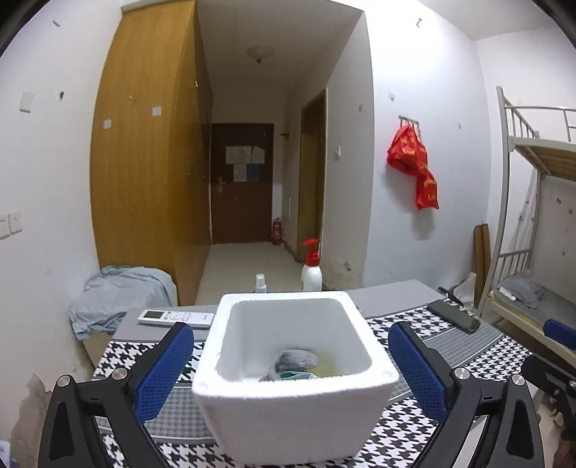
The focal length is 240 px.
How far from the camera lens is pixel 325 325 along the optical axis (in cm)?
30.8

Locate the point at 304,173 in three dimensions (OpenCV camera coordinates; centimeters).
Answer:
(20.5, -75.4, 287.6)

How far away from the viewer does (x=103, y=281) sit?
3.593 ft

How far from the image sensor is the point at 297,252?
3.155m

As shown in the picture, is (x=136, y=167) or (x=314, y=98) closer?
(x=136, y=167)

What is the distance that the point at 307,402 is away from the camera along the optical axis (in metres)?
0.148

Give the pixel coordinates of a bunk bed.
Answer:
(506,199)

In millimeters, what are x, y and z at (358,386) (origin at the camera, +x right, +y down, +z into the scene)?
(56, 120, 151)

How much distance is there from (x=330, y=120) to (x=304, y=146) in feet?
2.658

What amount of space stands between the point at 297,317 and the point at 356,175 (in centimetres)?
153.0

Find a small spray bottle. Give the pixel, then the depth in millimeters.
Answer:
[261, 283], 464 millimeters

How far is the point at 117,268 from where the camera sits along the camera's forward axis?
1.234 metres

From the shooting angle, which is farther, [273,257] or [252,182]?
[252,182]

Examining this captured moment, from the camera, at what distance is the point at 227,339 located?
0.232 meters

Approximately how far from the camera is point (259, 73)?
8.774 feet

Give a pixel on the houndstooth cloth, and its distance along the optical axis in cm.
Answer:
(403, 428), 21.8 cm

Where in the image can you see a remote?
(176, 318)

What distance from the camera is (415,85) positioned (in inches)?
53.27

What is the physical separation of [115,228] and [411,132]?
2.052 meters

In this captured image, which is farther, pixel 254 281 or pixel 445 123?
pixel 254 281

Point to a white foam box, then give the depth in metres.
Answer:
(288, 417), 0.151 metres

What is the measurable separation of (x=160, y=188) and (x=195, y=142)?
1.145 meters
